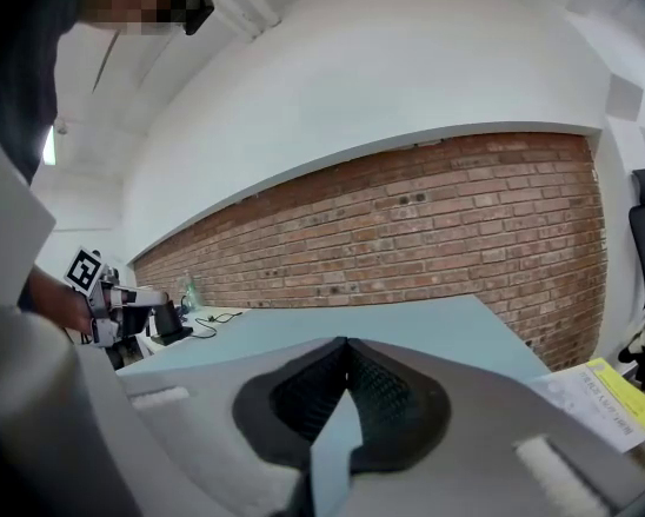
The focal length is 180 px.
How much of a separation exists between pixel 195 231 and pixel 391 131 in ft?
4.806

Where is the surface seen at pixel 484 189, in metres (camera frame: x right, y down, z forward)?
(0.634, -0.276, 0.512)

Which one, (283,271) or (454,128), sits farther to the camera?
(283,271)

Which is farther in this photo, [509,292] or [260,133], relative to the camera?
[260,133]

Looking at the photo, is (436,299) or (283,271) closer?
(436,299)

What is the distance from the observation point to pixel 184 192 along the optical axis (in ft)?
3.636

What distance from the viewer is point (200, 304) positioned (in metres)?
1.237

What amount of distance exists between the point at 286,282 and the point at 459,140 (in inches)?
41.38

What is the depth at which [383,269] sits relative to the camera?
729mm

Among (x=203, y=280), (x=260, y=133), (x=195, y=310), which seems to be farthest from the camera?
(x=203, y=280)

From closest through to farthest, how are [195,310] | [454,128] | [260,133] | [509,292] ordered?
[454,128], [509,292], [260,133], [195,310]

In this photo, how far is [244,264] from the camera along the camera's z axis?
1.069 meters

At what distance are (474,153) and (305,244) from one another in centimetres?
86.2

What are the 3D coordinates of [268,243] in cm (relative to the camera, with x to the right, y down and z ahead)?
(-29.2, -8.2, 96.8)

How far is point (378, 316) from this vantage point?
639mm

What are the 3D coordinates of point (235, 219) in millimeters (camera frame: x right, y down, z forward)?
(-539, -235, 1061)

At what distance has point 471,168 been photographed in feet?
1.717

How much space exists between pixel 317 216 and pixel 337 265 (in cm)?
25.0

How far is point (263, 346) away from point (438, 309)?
2.063ft

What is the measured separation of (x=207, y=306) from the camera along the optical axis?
1247mm

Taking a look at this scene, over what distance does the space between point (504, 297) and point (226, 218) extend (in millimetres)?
1548

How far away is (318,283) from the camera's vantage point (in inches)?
34.11

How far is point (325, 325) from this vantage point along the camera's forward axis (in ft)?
2.167
